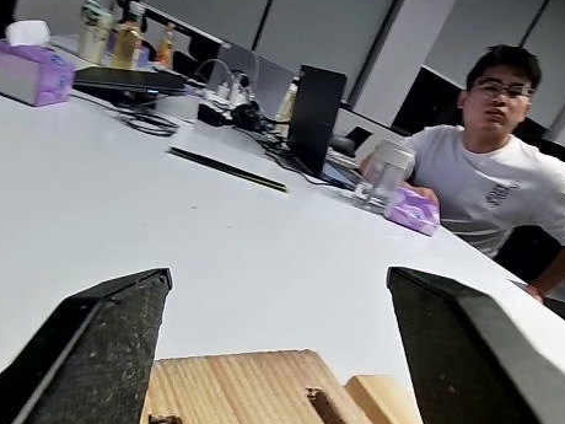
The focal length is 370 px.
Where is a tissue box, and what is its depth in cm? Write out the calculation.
Pixel: (31, 75)
Edges: (9, 96), (26, 46)
Size in pixels = sqrt((26 - 9)^2 + (96 - 46)^2) = 53 px
Real size ≈ 6.7 cm
Depth = focal length * real size / size in pixels = 370 * 6.7 / 53 = 46.8 cm
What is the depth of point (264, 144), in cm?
102.8
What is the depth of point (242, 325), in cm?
26.4
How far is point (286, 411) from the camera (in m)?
0.18
